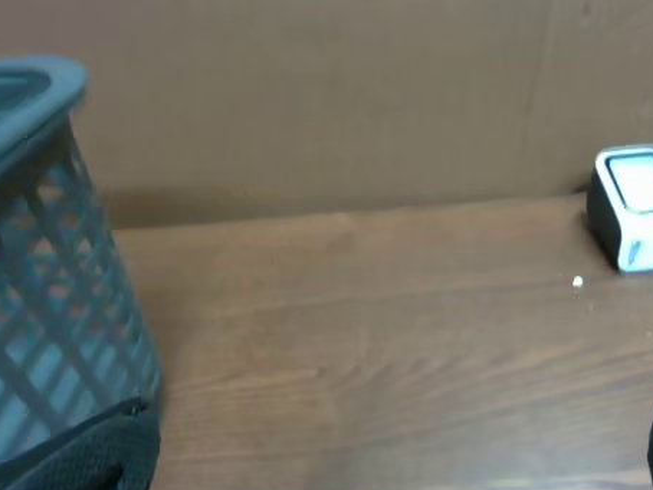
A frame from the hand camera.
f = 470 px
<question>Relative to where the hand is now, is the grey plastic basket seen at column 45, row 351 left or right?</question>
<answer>left</answer>
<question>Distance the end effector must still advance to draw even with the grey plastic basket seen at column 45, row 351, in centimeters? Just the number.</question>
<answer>12.3</answer>
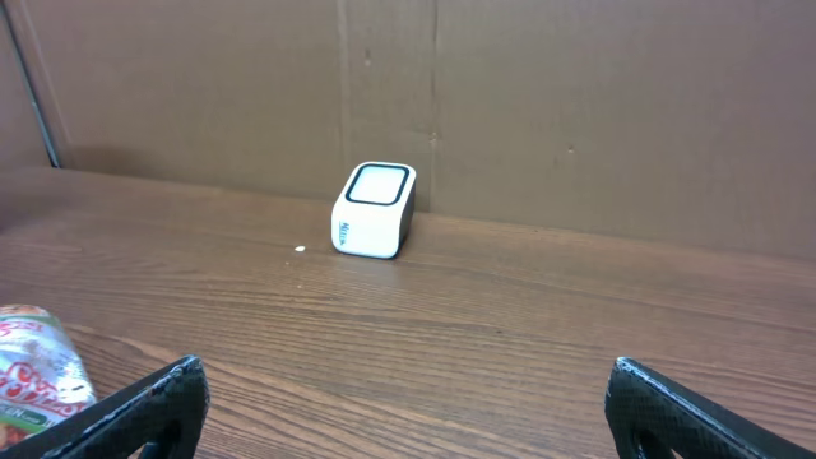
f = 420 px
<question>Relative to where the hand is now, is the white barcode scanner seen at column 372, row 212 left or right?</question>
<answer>left</answer>
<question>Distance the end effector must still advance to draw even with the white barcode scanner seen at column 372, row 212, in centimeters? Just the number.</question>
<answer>39.7</answer>
